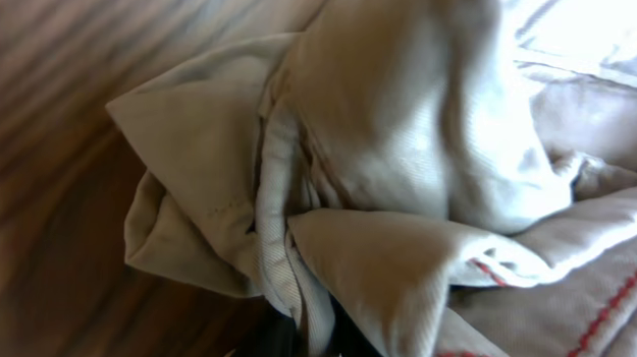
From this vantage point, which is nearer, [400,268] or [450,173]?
[400,268]

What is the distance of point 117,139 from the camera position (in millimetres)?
81

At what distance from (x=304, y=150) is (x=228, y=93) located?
0.087 ft

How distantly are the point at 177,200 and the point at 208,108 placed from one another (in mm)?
27

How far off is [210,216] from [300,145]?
33mm

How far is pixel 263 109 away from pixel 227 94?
1.1 centimetres

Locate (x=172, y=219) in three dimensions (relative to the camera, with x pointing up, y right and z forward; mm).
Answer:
(-12, -41, 94)

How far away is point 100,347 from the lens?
88 millimetres

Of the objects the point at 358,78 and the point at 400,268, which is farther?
the point at 358,78

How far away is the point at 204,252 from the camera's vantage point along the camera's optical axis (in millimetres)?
96

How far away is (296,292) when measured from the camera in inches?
3.27

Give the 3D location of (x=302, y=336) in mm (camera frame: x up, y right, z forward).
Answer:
(-30, -3, 63)

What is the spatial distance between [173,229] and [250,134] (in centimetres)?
3.5

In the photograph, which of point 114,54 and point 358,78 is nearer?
point 114,54

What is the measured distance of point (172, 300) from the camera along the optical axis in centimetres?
9.5

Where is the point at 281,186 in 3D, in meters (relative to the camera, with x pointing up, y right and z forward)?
(-0.002, -0.011, 0.096)

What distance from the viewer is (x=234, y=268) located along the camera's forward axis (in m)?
0.10

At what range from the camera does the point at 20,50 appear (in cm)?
6.6

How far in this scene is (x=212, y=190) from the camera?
0.09m

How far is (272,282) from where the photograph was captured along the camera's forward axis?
8.6 cm
